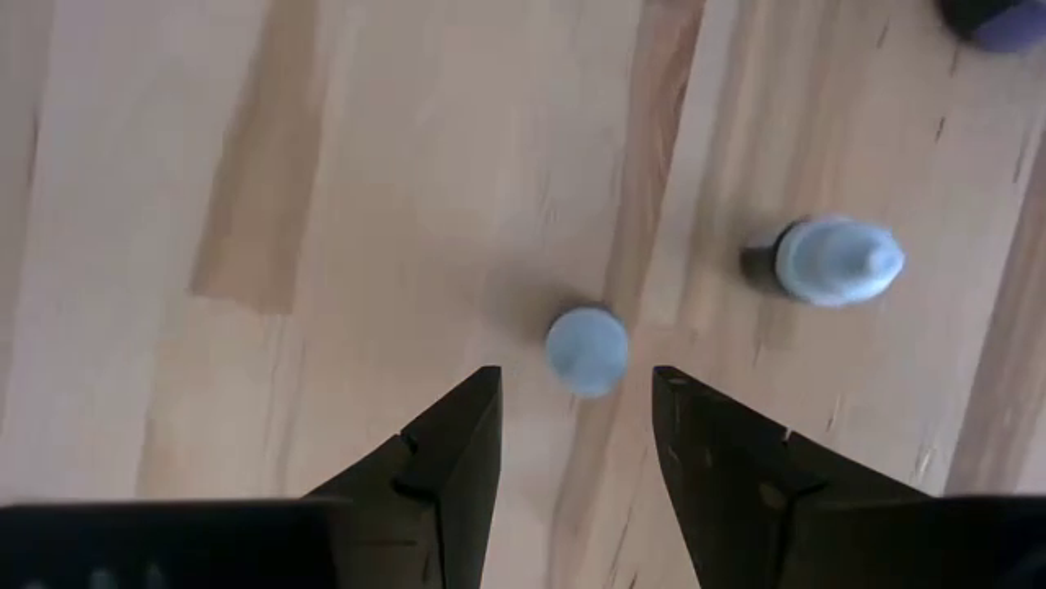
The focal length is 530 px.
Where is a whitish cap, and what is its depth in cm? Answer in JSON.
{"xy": [587, 350], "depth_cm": 10.1}
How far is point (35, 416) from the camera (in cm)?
15.4
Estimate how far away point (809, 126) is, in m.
0.13
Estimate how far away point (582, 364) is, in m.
0.10
